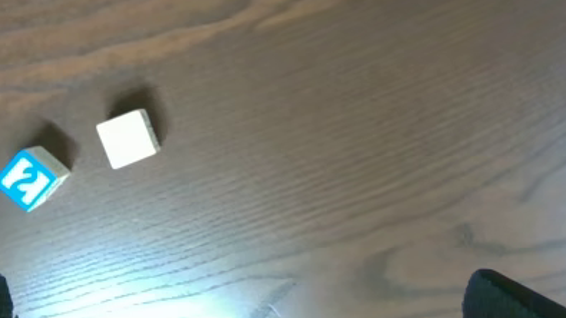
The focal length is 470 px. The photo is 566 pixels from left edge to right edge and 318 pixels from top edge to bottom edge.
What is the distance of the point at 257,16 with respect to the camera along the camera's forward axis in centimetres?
32.2

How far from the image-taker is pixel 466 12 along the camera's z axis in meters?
0.346

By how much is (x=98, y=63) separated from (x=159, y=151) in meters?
0.074

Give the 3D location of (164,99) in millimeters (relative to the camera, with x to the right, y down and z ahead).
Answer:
(-84, -42, 318)

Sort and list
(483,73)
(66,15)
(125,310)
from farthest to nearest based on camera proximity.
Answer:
(483,73), (125,310), (66,15)

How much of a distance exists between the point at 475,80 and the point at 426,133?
0.052 metres

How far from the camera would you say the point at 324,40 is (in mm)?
332

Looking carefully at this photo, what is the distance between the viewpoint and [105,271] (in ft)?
1.066

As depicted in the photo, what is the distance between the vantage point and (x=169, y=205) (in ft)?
1.073

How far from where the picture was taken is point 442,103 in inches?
13.80

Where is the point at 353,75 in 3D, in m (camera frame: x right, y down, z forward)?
(0.049, -0.060, 0.338)

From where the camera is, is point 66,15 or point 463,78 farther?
point 463,78

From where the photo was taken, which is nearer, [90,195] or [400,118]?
[90,195]

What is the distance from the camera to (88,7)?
303 mm

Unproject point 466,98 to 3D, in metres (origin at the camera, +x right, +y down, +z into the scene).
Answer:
(0.132, -0.045, 0.353)

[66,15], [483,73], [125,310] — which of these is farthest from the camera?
[483,73]

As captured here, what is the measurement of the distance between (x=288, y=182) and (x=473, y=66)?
15.9 cm

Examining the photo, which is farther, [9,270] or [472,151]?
[472,151]

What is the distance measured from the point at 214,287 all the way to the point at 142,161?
0.345ft

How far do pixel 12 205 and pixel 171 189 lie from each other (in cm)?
11.2

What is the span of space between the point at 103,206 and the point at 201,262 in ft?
0.264

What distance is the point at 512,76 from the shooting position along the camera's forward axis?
0.357 meters

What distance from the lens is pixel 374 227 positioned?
35.3 cm
